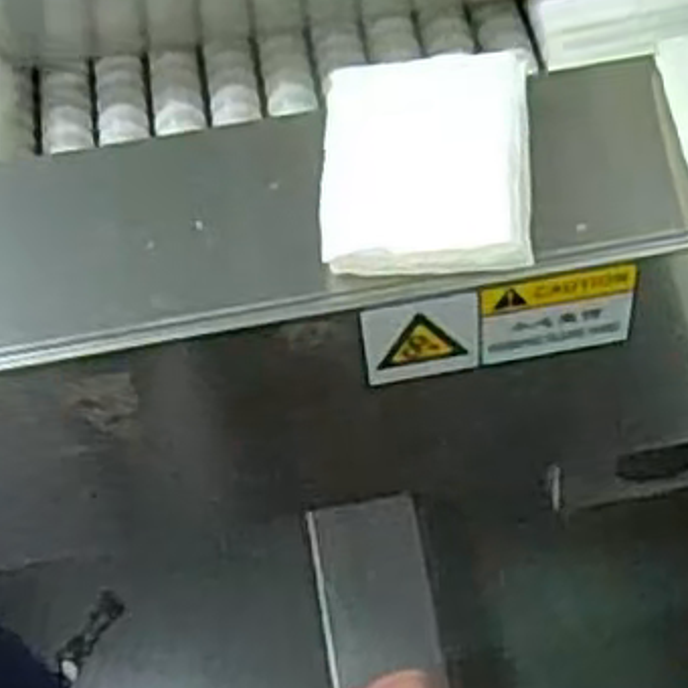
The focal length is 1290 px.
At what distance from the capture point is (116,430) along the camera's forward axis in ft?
4.016

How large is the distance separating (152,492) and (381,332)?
2.661ft

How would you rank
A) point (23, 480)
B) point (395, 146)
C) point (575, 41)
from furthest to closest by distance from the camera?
1. point (23, 480)
2. point (575, 41)
3. point (395, 146)

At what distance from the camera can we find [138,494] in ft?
4.084

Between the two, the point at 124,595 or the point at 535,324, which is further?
the point at 124,595

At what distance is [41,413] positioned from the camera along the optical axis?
1.184 meters

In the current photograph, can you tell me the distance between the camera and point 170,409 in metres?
1.242

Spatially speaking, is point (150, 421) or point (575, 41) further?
point (150, 421)

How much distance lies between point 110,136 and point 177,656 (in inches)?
31.09

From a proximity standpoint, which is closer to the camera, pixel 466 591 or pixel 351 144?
pixel 351 144

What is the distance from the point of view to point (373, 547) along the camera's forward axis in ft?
4.118

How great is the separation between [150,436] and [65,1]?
649 millimetres

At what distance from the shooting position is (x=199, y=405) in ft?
4.103

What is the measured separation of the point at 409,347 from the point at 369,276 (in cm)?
3.6

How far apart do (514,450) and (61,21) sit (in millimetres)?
751

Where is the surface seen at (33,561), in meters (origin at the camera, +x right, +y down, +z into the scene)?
(-0.285, 0.200, 1.201)

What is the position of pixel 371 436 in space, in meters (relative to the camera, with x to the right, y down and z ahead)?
(0.028, 0.092, 1.285)

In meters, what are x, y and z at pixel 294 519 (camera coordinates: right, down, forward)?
(-0.049, 0.176, 1.298)

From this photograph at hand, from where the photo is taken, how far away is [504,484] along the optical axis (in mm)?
1284

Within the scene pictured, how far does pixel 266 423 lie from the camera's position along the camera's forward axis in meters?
1.271

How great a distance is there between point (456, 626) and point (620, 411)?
10.95 inches

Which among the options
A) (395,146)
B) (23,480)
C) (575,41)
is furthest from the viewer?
(23,480)

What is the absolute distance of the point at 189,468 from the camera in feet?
4.138
